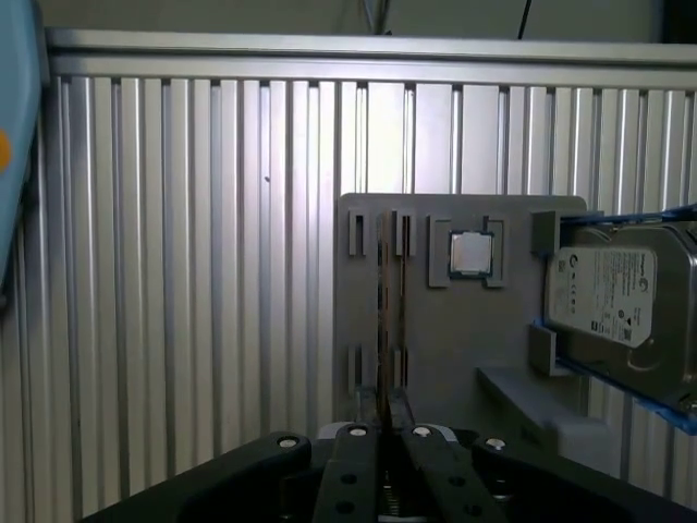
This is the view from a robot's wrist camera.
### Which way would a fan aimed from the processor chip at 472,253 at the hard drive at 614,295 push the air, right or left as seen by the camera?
Right.

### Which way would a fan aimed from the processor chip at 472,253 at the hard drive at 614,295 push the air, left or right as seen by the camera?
Right.

